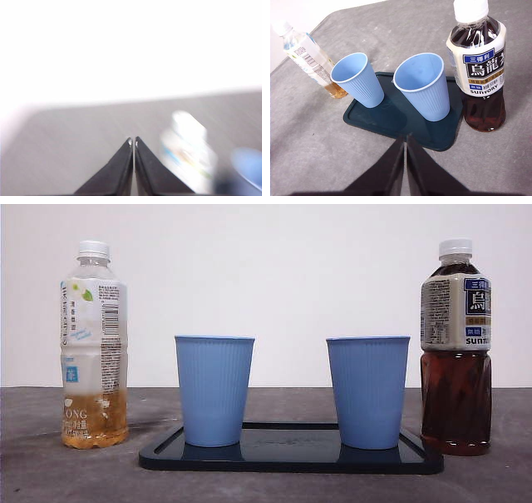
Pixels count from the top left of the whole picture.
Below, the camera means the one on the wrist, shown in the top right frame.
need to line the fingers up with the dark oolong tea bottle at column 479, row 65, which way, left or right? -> Right
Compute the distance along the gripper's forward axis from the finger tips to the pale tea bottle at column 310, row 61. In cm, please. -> ~27.7 cm
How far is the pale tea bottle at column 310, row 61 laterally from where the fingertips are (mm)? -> Left by 192 mm
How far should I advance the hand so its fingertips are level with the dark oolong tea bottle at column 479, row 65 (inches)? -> ~3.4 in
